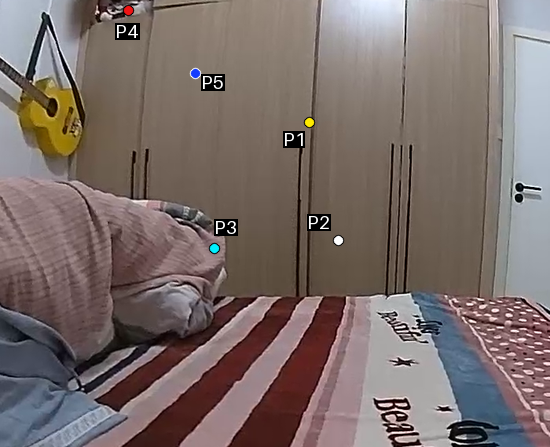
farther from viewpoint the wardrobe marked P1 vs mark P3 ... wardrobe marked P1
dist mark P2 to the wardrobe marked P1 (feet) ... 1.9
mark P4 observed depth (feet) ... 8.1
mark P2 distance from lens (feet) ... 7.4
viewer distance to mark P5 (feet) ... 7.7
